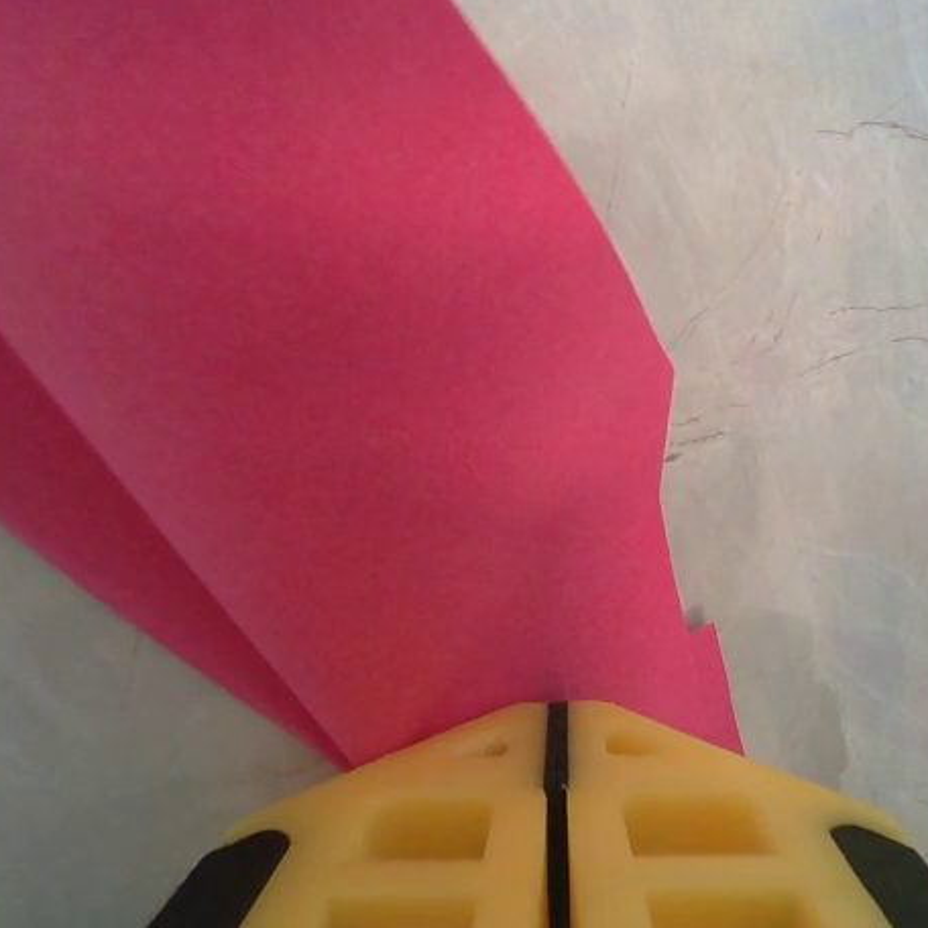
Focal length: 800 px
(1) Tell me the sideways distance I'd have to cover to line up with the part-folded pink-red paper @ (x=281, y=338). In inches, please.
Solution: left: 1.0
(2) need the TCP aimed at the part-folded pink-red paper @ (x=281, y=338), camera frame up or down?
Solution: up
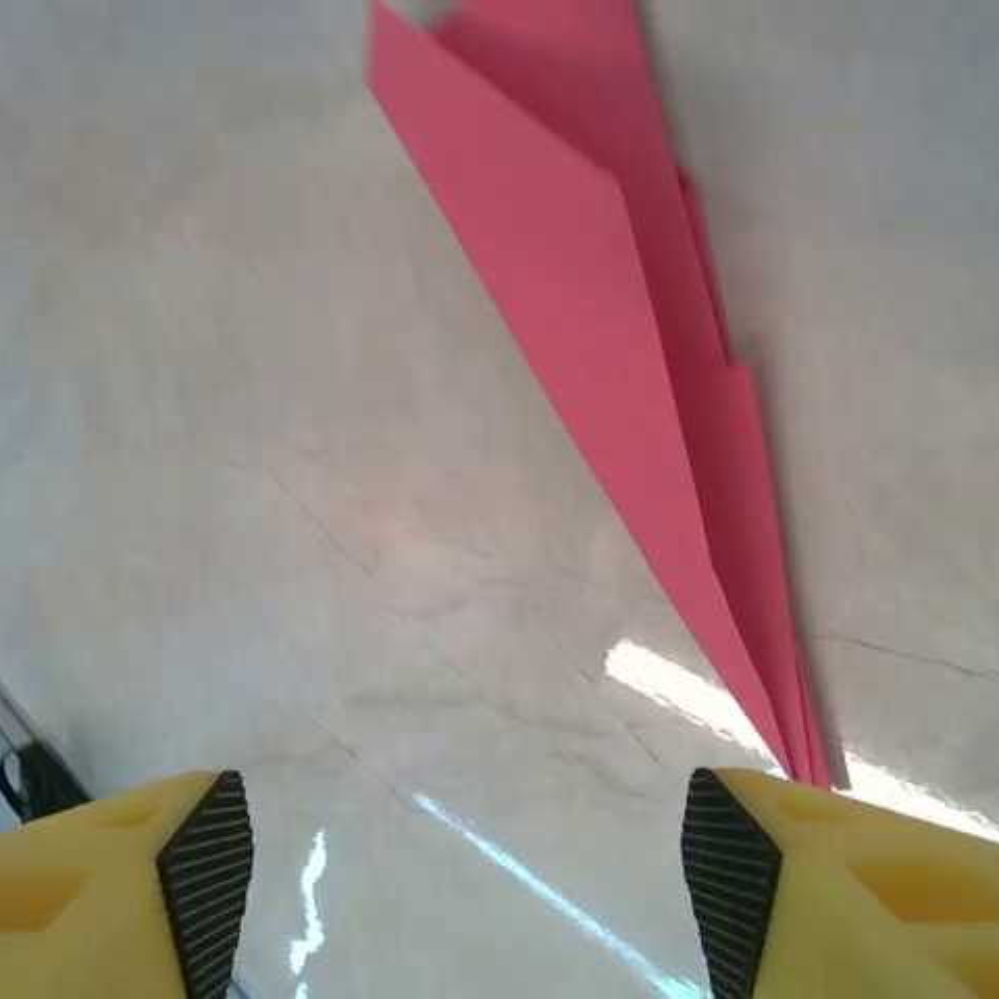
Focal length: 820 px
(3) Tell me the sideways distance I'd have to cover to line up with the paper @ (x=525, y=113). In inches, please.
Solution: right: 0.6
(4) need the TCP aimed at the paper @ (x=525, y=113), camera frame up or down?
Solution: up
